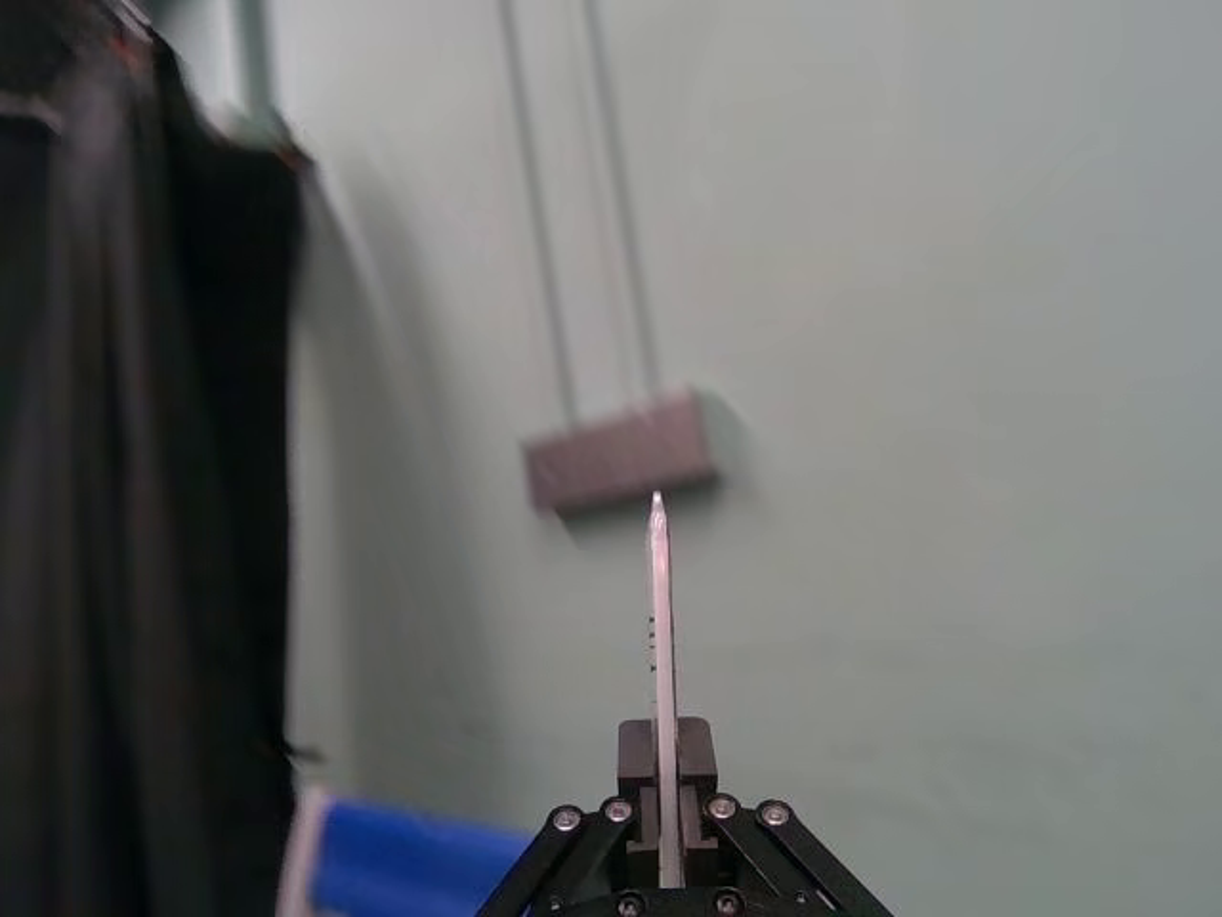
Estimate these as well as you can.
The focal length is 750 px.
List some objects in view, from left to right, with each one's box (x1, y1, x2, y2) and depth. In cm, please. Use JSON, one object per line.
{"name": "dark curtain", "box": [0, 36, 300, 917], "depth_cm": 92.3}
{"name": "blue object", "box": [313, 800, 531, 917], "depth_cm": 49.8}
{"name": "brown electrical box", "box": [525, 392, 718, 514], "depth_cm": 77.0}

